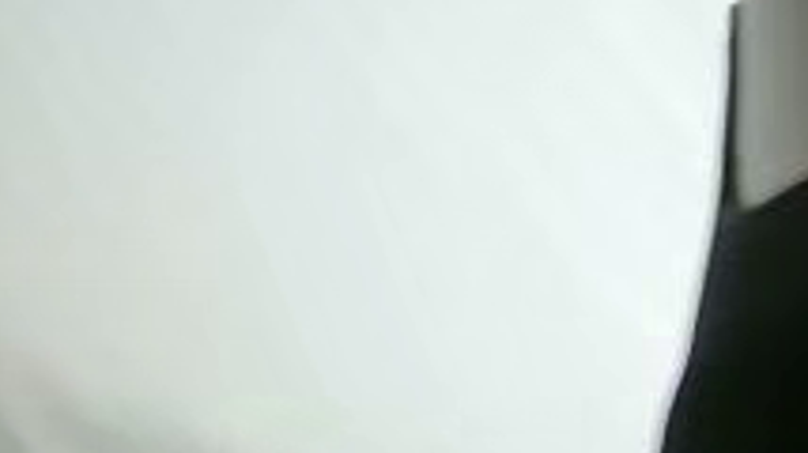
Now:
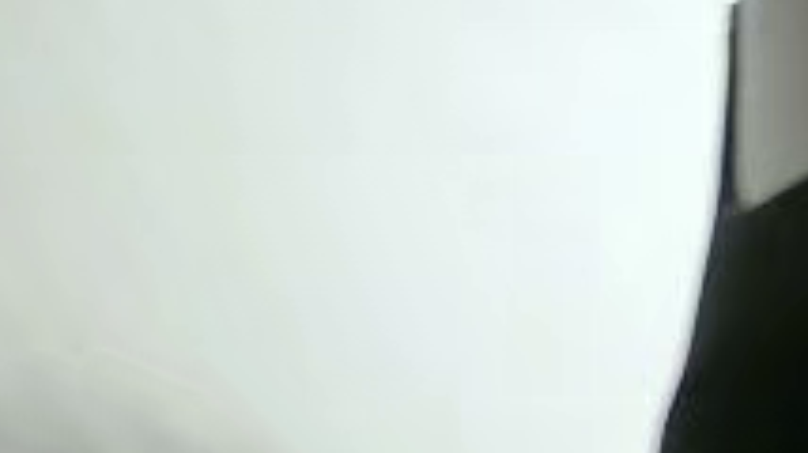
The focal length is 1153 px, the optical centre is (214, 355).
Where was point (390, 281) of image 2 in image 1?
[341, 274]
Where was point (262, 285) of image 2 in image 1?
[204, 267]
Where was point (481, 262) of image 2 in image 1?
[439, 265]
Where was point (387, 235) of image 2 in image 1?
[339, 230]
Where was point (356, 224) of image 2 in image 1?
[308, 217]
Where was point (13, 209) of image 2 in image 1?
out of view
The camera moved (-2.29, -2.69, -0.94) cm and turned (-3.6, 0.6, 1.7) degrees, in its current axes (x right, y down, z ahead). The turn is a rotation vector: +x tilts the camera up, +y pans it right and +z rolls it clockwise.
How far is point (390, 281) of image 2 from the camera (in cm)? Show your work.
Same point in image 1: (341, 274)
Lens distortion: small
With the camera's turn undone = (341, 274) rotated by (3.6, -0.6, -1.7) degrees = (326, 197)
Disparity in y = 197 - 281 = -84 px
Pixels from centre = 197 - 355 = -158 px
Depth = (focal length * move down - pixels from centre * move ahead) / disparity = (1153 * (-2.69) - (-158) * (-0.94)) / (-84) = (-3101.57 - 148.52) / (-84) = -3250.09 / (-84) = 38.7 cm
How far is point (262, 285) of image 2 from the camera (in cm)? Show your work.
Same point in image 1: (204, 267)
Lens distortion: small
With the camera's turn undone = (204, 267) rotated by (3.6, -0.6, -1.7) degrees = (188, 194)
Disparity in y = 194 - 285 = -91 px
Pixels from centre = 194 - 355 = -161 px
Depth = (focal length * move down - pixels from centre * move ahead) / disparity = (1153 * (-2.69) - (-161) * (-0.94)) / (-91) = (-3101.57 - 151.34) / (-91) = -3252.91 / (-91) = 35.7 cm
